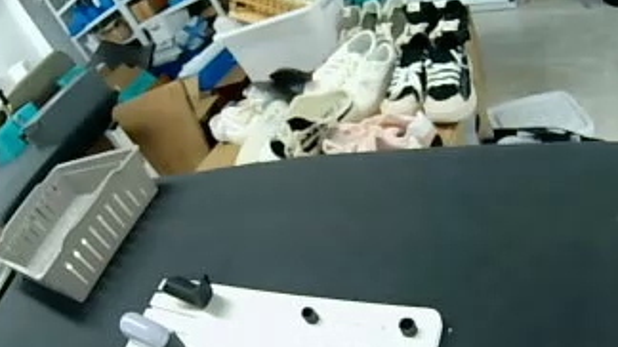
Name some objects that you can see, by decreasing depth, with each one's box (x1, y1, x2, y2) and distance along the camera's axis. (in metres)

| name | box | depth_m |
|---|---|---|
| cardboard box | [114, 82, 210, 175] | 1.605 |
| white shoe | [305, 31, 376, 93] | 0.950 |
| white shoe | [343, 42, 399, 120] | 0.915 |
| black and white sneaker | [380, 34, 431, 116] | 0.844 |
| black and white sneaker | [423, 44, 477, 124] | 0.775 |

